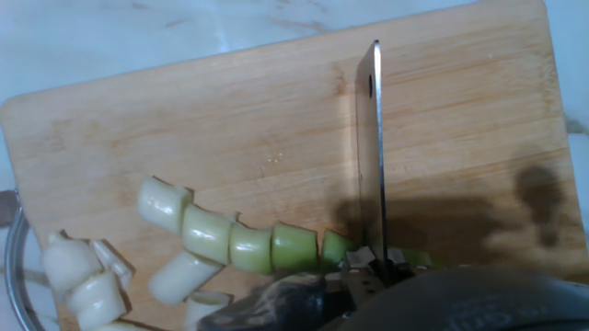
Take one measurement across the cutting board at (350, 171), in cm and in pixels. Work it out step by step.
True span: about 33.0 cm
Endpoints: (32, 226), (566, 135)
Apparent span = sqrt((566 - 32)^2 + (226 - 135)^2) = 542 px
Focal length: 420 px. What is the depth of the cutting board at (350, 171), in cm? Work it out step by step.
Depth = focal length * true span / apparent span = 420 * 33.0 / 542 = 25.6 cm
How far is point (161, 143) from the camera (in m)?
0.252
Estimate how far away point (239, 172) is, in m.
0.254
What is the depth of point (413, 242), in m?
0.258
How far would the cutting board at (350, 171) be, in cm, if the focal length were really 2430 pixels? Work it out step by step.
Depth = focal length * true span / apparent span = 2430 * 33.0 / 542 = 148.0 cm
